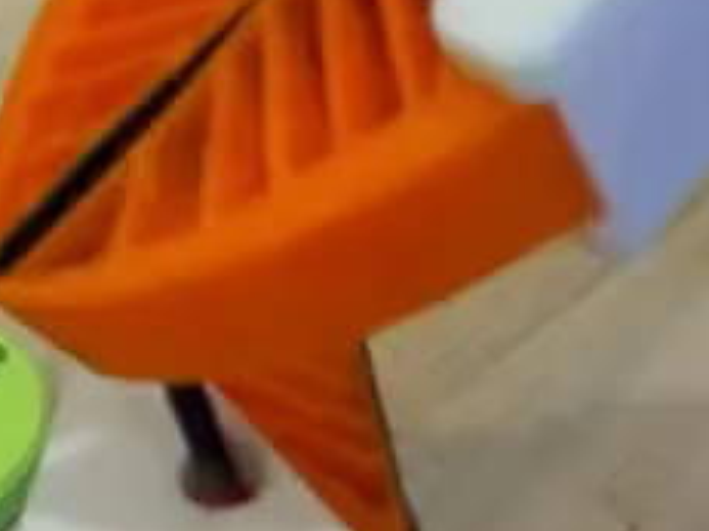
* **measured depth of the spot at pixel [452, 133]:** 11.6 cm
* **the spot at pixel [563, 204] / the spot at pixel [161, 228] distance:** 4.7 cm
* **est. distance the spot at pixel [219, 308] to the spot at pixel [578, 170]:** 4.3 cm
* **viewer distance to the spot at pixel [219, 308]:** 12.9 cm
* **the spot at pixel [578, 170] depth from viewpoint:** 12.1 cm
